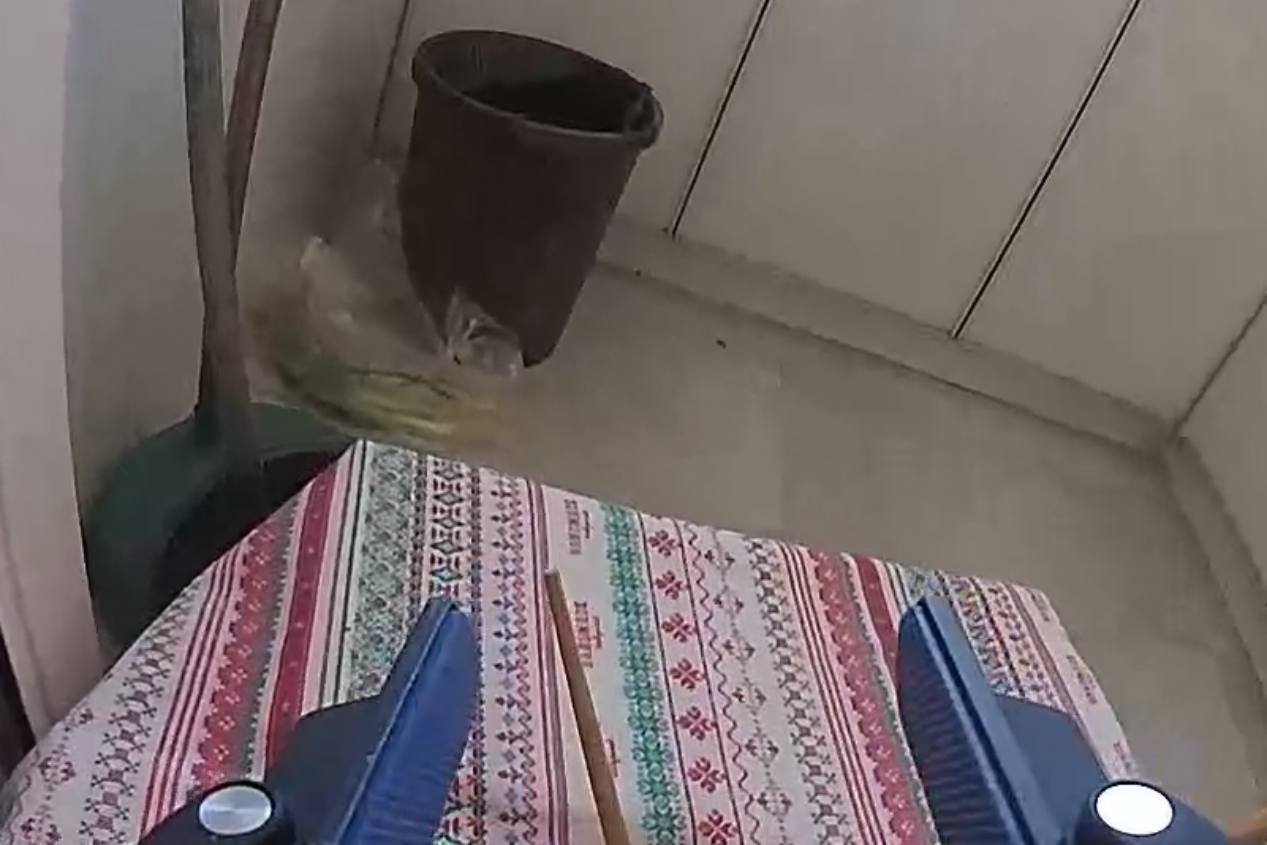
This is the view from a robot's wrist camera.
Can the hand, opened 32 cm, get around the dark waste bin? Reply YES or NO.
YES
